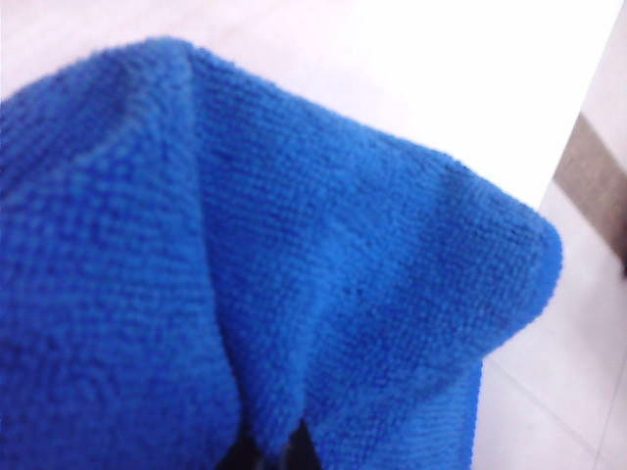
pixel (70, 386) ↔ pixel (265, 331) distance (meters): 0.03
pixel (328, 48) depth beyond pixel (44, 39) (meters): 0.03
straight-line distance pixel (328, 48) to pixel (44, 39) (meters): 0.07
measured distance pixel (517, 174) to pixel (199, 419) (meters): 0.14
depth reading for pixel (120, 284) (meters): 0.06
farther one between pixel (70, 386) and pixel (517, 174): pixel (517, 174)
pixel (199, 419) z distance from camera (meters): 0.07
